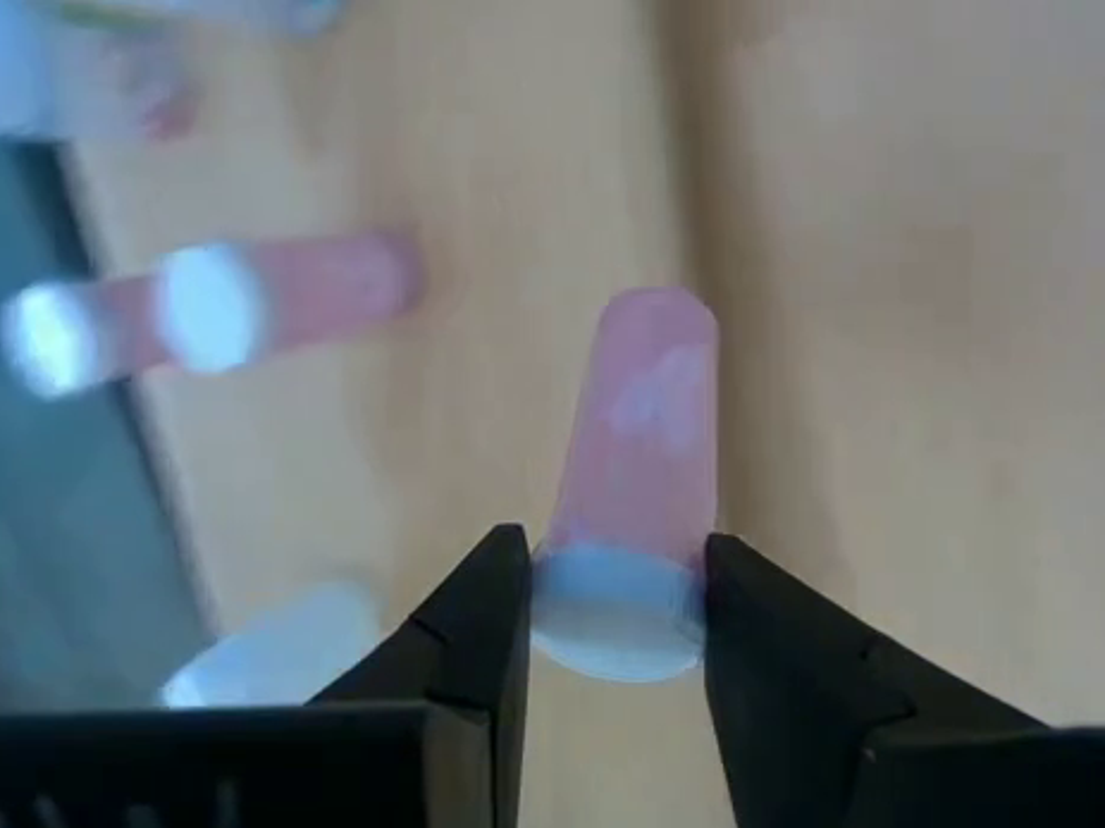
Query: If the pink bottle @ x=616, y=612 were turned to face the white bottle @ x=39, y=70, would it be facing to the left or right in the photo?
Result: left
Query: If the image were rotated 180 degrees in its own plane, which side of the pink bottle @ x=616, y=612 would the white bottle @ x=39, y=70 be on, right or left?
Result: right
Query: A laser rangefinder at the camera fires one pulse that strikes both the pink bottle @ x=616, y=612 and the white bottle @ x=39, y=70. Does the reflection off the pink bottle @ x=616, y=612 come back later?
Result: no
